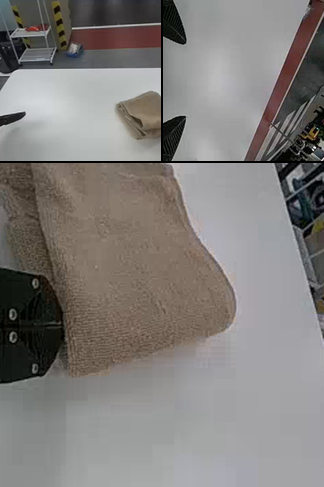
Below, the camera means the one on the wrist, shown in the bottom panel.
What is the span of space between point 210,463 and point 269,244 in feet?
1.120

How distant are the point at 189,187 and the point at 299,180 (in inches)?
106.96

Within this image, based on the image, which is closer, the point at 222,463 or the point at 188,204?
the point at 222,463

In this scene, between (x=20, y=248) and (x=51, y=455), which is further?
(x=20, y=248)

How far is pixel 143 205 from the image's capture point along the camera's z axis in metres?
0.304

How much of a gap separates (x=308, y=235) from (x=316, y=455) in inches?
94.18

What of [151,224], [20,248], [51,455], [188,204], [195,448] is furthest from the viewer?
[188,204]

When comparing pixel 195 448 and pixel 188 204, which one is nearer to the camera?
pixel 195 448

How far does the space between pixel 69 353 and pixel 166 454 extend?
113 mm

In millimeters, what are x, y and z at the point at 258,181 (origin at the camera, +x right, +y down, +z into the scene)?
(174, -259, 524)

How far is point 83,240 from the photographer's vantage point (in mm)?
241

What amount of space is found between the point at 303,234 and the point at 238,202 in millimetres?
2225

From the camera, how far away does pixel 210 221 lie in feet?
1.304

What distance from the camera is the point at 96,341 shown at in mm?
216

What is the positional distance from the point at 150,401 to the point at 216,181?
1.190ft

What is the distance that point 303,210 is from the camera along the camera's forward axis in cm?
243.6

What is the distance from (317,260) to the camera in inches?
85.76

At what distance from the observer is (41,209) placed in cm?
22.7

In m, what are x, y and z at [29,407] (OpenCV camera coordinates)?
(-0.091, 0.057, 0.200)

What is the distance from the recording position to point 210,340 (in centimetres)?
31.2

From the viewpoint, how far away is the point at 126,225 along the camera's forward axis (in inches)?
11.01

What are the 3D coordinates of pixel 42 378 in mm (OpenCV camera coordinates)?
(-87, 39, 212)

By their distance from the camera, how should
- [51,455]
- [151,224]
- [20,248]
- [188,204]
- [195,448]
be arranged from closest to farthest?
[51,455]
[20,248]
[195,448]
[151,224]
[188,204]
